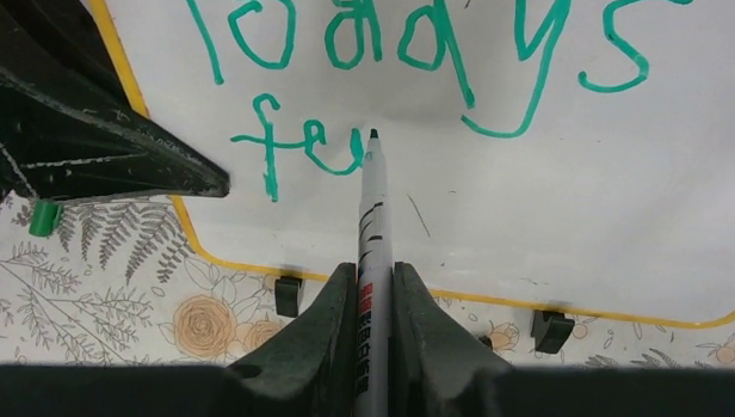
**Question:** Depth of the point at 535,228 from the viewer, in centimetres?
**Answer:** 23.3 cm

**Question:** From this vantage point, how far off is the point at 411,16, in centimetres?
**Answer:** 15.7 cm

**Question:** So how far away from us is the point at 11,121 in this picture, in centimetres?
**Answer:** 19.5 cm

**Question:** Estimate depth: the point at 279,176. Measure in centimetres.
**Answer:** 22.8 cm

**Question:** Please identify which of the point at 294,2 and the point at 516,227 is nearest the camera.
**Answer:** the point at 294,2

